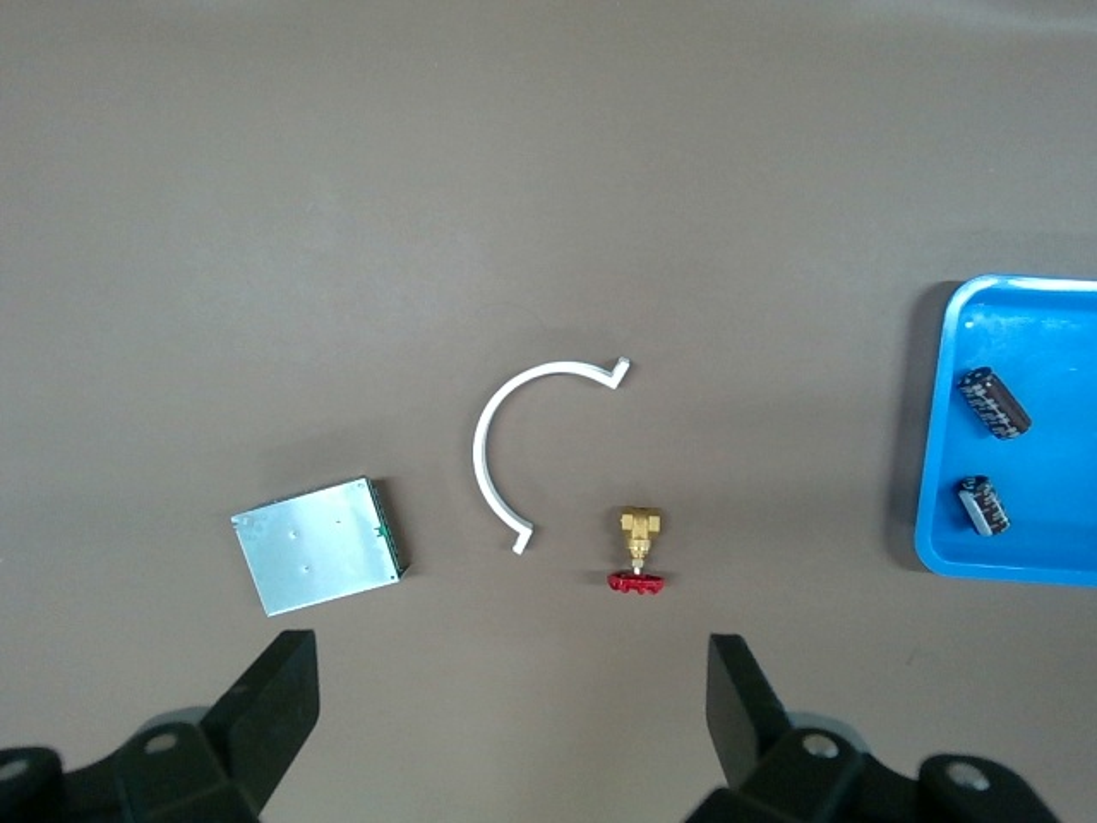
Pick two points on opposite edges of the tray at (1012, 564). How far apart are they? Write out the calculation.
Physical size ≈ 26.2 cm
Edge pixels: (1004, 580), (1023, 277)
Apparent size = sqrt((1023 - 1004)^2 + (580 - 277)^2) = 304 px
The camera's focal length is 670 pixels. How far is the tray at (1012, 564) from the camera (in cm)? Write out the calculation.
Distance = focal length * physical size / apparent size = 670 * 26.2 / 304 = 57.7 cm
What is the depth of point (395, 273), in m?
0.598
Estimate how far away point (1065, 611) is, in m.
0.615
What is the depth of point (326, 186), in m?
0.591
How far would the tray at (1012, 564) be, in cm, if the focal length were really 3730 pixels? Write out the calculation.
Distance = focal length * physical size / apparent size = 3730 * 26.2 / 304 = 321.5 cm
